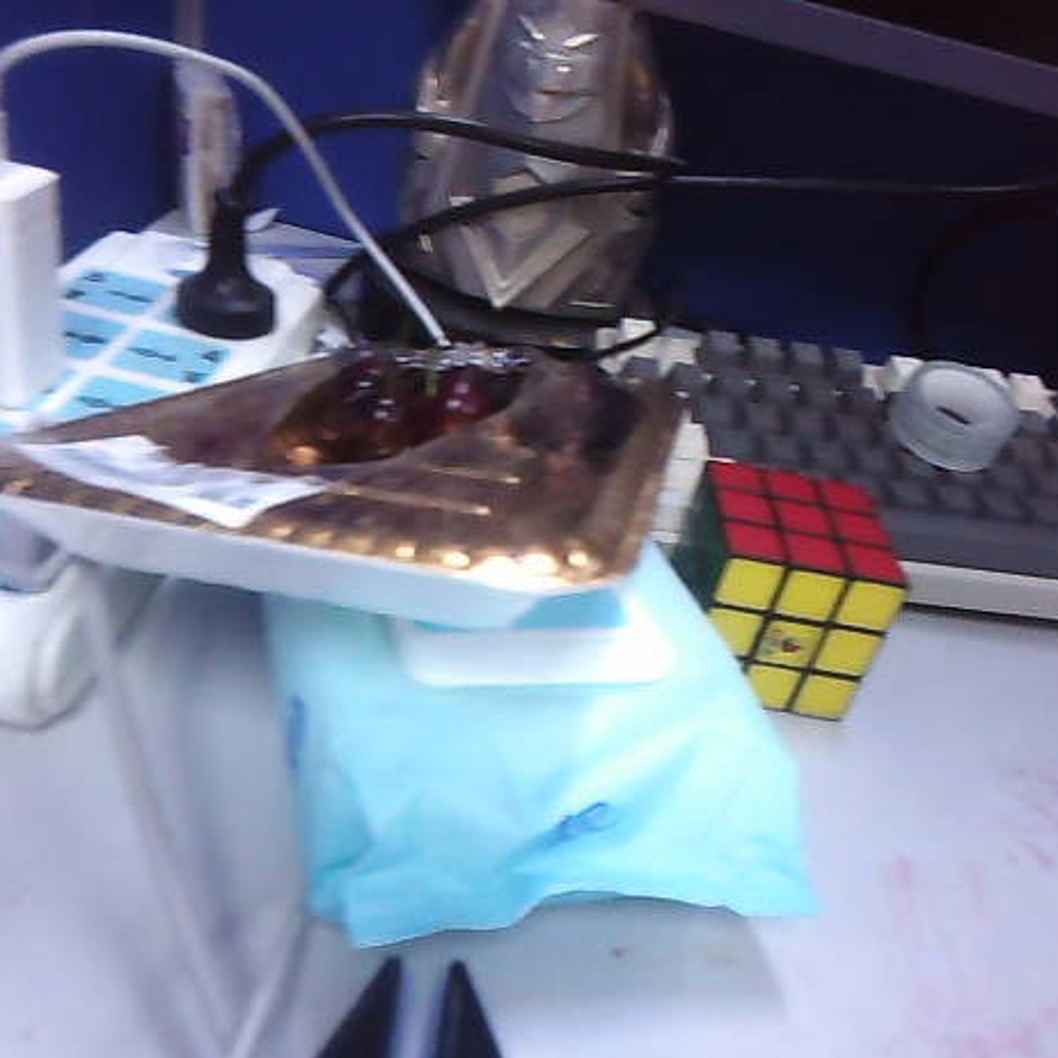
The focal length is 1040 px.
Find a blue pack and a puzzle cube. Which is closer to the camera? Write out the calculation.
Blue pack: at (463, 807), depth ≈ 21.9 cm
Puzzle cube: at (788, 562), depth ≈ 30.8 cm
Comparison: 21.9 < 30.8
Closer: blue pack
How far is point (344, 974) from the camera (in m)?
0.23
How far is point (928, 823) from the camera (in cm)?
31.2
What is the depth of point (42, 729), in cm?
27.7
